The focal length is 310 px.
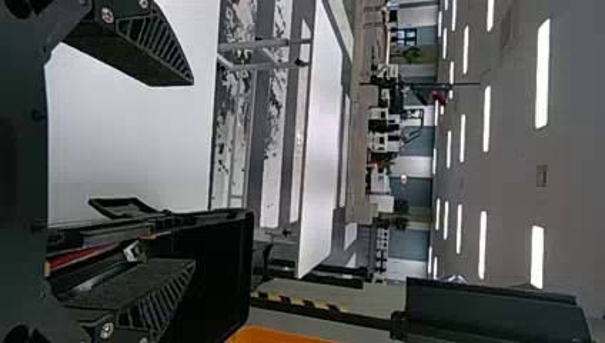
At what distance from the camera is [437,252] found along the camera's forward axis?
10377 mm

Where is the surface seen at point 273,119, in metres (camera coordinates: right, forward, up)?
(-0.304, 2.774, 0.453)

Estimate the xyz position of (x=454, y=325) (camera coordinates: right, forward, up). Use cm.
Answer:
(67.0, 140.1, -70.6)

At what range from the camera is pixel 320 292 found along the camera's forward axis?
2499 millimetres

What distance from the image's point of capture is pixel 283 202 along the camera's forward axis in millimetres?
3107

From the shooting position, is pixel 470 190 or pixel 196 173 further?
pixel 470 190

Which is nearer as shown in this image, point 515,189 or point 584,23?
point 584,23

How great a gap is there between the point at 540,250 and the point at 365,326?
10.327ft

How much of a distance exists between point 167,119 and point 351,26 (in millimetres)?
6505

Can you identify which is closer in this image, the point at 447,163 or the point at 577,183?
the point at 577,183

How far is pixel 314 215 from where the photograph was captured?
1408 mm

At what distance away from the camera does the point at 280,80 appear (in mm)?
2879

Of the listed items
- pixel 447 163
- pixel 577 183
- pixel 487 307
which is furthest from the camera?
pixel 447 163

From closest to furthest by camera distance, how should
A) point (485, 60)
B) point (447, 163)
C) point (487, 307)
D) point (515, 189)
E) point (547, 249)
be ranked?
1. point (487, 307)
2. point (547, 249)
3. point (515, 189)
4. point (485, 60)
5. point (447, 163)

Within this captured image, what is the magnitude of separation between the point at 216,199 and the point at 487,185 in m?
5.445

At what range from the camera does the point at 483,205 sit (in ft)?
19.464

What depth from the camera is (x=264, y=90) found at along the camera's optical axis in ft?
8.419

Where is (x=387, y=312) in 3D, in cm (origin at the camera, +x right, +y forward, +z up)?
(60.4, 233.0, -107.3)

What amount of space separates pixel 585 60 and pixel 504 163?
220.9 centimetres

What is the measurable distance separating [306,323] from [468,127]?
22.316ft

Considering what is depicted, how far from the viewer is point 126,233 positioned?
26.6 centimetres

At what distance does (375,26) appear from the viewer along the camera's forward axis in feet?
24.045

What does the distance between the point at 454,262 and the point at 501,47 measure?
5275 millimetres
